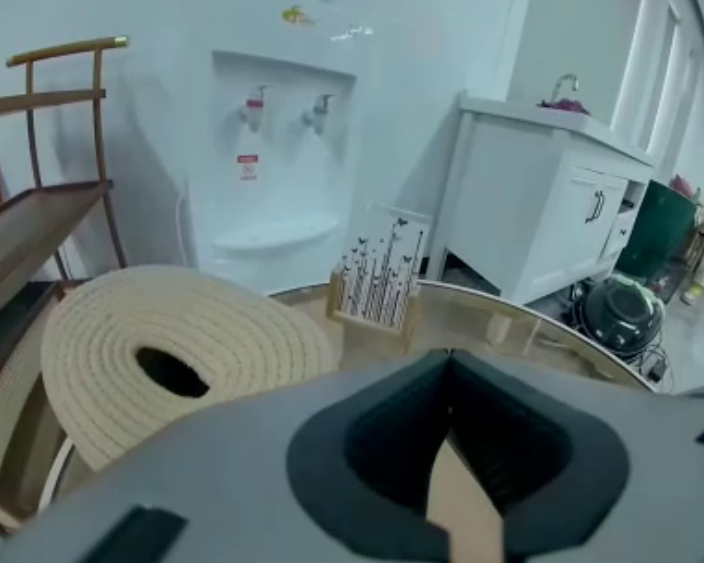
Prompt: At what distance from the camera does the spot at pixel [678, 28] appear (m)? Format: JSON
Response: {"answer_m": 0.719}

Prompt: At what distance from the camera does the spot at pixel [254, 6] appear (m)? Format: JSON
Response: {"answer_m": 0.284}

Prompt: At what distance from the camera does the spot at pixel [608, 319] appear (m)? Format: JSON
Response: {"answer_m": 0.723}

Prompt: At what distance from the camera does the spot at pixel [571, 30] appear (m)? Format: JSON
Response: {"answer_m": 0.760}

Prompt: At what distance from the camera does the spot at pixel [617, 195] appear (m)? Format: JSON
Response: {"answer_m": 0.736}

